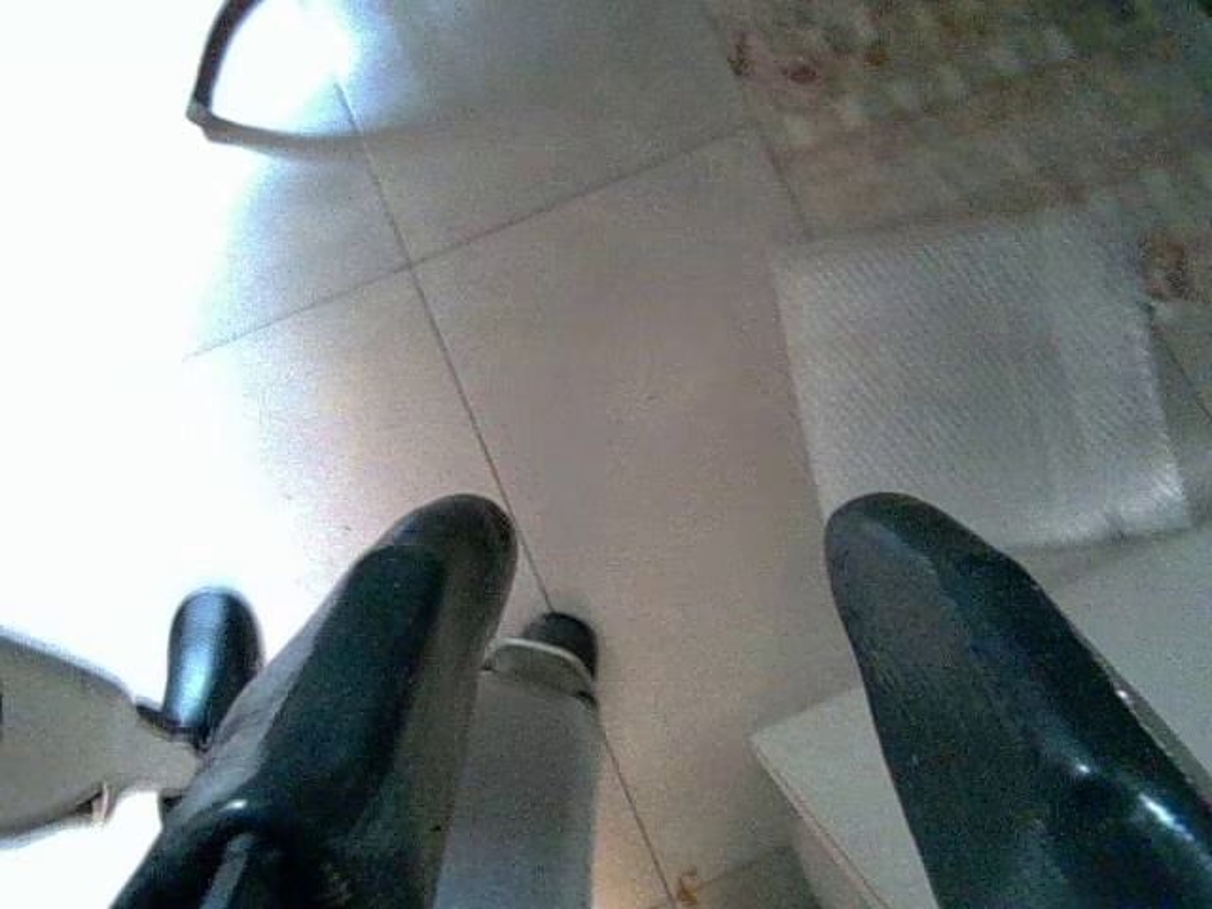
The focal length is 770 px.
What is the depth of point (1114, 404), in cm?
67.5
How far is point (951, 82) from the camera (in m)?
0.731
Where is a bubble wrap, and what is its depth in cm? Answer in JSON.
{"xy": [974, 377], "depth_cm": 67.8}
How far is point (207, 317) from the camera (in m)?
0.693
